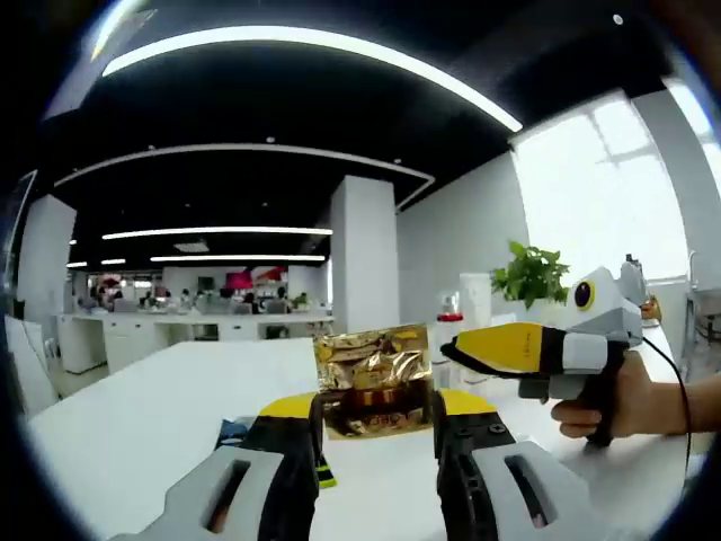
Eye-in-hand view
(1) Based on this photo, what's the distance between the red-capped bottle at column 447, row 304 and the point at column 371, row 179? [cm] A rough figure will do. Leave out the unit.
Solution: 300
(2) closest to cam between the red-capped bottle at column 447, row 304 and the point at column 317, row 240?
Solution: red-capped bottle at column 447, row 304
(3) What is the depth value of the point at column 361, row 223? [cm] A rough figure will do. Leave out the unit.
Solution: 287
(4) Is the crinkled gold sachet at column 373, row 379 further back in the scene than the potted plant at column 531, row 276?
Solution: No.
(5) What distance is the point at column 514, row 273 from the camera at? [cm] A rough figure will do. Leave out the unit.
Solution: 82
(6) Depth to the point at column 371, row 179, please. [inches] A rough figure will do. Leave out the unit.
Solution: 118
